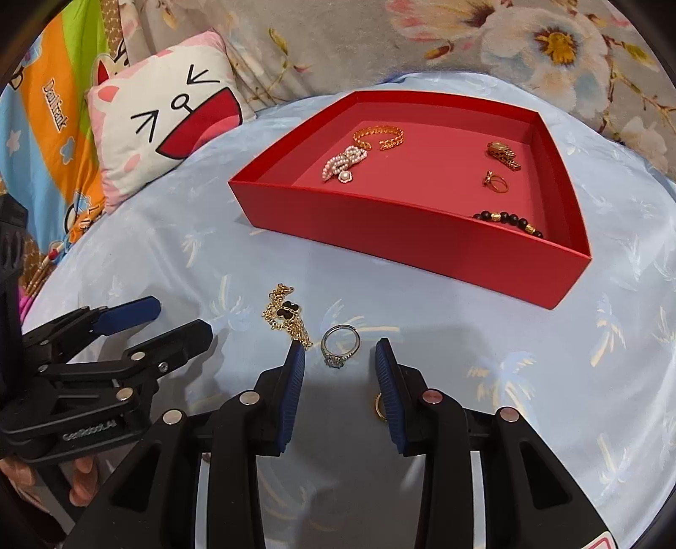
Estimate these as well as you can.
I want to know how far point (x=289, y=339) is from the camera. It's about 14.1 cm away.
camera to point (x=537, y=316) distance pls The depth is 12.1 cm.
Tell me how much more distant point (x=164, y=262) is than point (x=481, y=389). Looks like 10.4 cm.
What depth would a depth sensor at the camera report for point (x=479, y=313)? About 13.1 cm from the camera.
